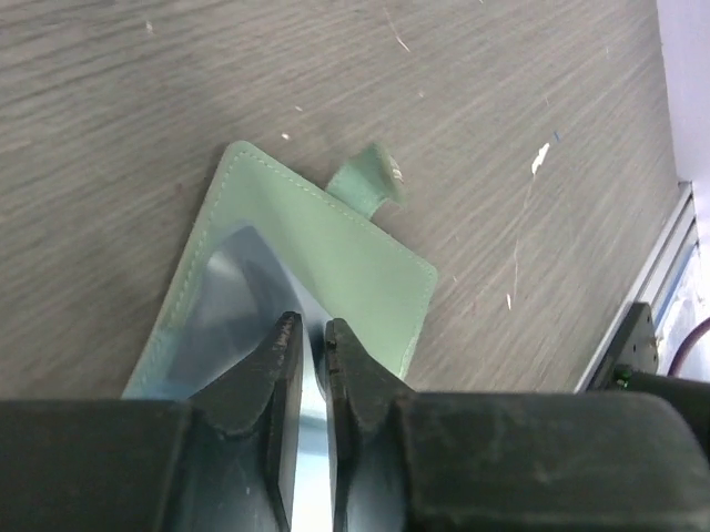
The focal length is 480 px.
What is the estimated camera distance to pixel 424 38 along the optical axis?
0.211m

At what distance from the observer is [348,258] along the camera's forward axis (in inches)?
6.92

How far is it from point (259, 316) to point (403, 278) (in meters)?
0.070

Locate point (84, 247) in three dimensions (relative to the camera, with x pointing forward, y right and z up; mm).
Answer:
(115, -68, 5)

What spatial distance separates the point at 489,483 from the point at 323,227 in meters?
0.139

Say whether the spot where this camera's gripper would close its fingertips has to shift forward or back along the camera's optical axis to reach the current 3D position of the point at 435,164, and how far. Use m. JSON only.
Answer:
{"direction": "forward", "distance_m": 0.069}

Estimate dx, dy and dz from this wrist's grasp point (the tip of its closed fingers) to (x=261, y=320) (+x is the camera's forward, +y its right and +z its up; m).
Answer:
(0.002, -0.016, 0.001)

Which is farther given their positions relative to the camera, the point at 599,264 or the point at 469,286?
the point at 599,264

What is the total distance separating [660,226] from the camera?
0.471 metres

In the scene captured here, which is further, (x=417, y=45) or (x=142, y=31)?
(x=417, y=45)

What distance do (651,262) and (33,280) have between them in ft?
1.588

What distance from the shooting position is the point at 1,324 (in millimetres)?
103

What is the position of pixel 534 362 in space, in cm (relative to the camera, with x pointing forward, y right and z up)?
(29.0, 10.5, -5.7)

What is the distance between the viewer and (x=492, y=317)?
25.4 centimetres

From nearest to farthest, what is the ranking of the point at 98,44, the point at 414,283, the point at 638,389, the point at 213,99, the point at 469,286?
the point at 98,44, the point at 213,99, the point at 414,283, the point at 469,286, the point at 638,389

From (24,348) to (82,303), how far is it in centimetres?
1.6

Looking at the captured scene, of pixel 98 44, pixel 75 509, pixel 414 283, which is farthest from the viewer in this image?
pixel 414 283

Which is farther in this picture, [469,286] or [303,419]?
[469,286]

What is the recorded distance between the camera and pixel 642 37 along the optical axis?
0.421 meters

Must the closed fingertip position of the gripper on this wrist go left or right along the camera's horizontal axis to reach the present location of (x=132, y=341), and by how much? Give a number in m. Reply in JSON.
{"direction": "left", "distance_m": 0.046}

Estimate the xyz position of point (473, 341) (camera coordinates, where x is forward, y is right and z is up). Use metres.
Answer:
(0.242, 0.058, -0.038)

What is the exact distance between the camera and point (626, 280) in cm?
40.3

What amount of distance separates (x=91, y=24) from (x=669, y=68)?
1.742ft

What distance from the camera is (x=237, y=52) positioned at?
0.476ft

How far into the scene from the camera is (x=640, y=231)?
0.429 meters

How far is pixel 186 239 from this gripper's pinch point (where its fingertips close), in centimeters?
4.6

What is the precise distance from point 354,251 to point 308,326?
0.034m
